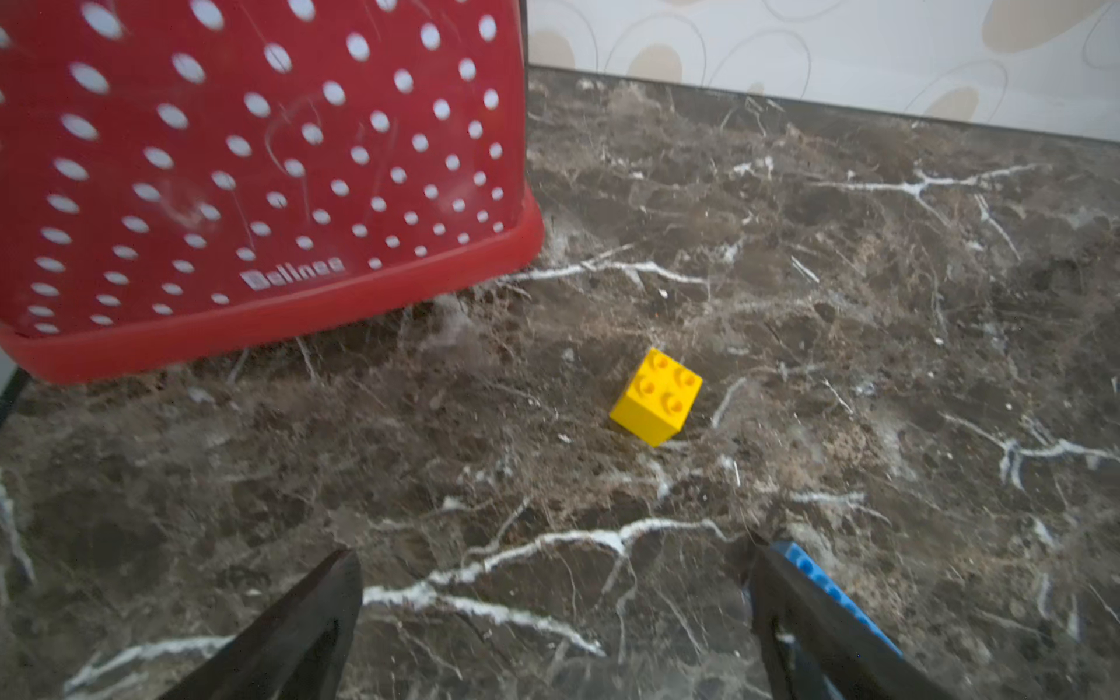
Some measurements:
Not the length, the width: how wide is the yellow brick at pixel column 657, row 398 in cm? About 3.4 cm.
distance the toaster at pixel column 259, row 181 and the yellow brick at pixel column 657, row 398
Report lengths in cm. About 19.1 cm.
How much distance separates the camera from the yellow brick at pixel column 657, row 398 in cm? About 20.0 cm.
